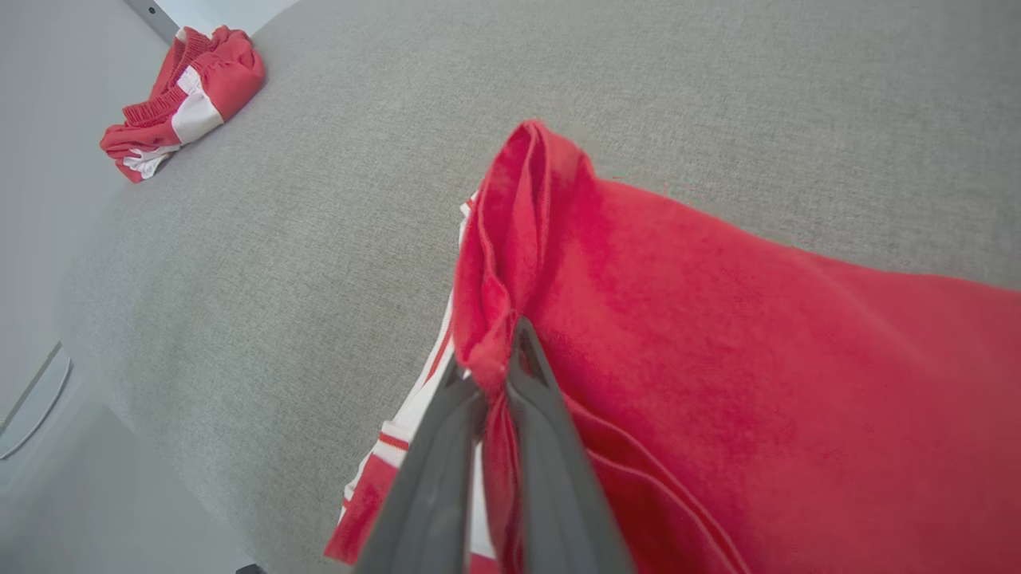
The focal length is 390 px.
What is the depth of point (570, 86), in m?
0.230
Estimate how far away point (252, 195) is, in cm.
28.4
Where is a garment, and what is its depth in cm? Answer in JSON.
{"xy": [210, 76], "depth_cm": 34.8}
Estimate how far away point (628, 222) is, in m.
0.159
